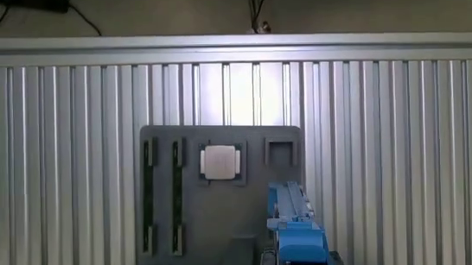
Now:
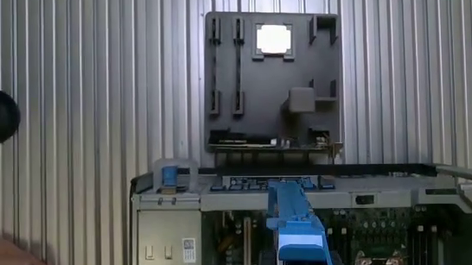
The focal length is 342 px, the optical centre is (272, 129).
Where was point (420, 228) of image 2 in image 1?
out of view
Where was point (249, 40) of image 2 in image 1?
[191, 161]
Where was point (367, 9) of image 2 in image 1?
[336, 117]
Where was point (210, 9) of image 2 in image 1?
[147, 122]
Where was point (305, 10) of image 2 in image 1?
[261, 120]
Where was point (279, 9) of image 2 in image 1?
[230, 119]
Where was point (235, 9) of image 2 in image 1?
[177, 121]
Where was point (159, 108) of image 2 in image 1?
[87, 240]
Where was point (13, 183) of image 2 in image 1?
out of view
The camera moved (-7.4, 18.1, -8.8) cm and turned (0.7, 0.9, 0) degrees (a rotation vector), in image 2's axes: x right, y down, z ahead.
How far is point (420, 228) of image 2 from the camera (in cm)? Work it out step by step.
Same point in image 1: out of view, so can't triangulate
Estimated depth ≈ 49.3 cm
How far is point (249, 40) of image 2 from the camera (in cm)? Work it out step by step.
Same point in image 1: (191, 161)
Lens distortion: small
Without the rotation = (191, 161) rotated by (-0.7, -0.9, 0) degrees = (185, 165)
Shift in y = 165 - 40 = 125 px
Pixels from centre = 165 - 129 = 36 px
Depth = (focal length * move down - pixels from centre * move ahead) / shift = (342 * 18.1 - 36 * (-8.8)) / 125 = (6190.2 - (-316.8)) / 125 = 6507 / 125 = 52.1 cm
